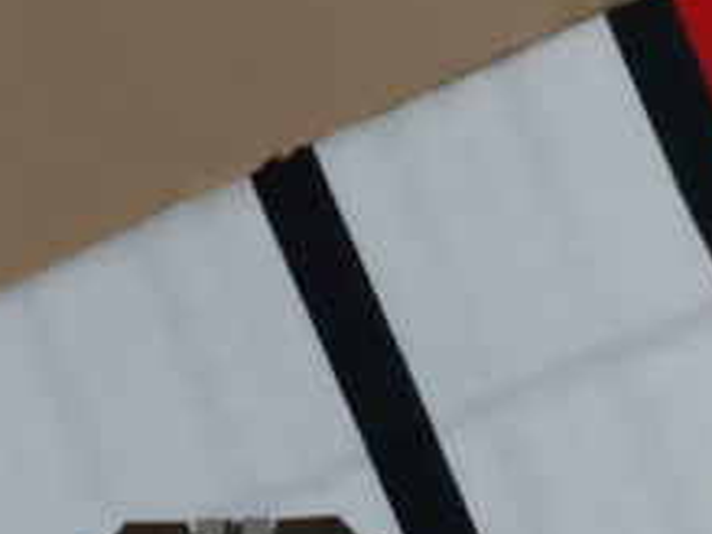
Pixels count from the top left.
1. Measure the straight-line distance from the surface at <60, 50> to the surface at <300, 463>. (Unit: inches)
My estimate is 5.7 inches.
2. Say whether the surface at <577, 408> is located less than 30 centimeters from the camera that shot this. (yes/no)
no
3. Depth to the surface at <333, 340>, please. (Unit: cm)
Around 45.1 centimeters.
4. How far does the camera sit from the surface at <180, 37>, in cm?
Approximately 43.8 centimeters.
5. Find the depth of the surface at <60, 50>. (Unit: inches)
It's about 17.1 inches away.
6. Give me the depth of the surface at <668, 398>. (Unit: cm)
Approximately 46.2 centimeters.
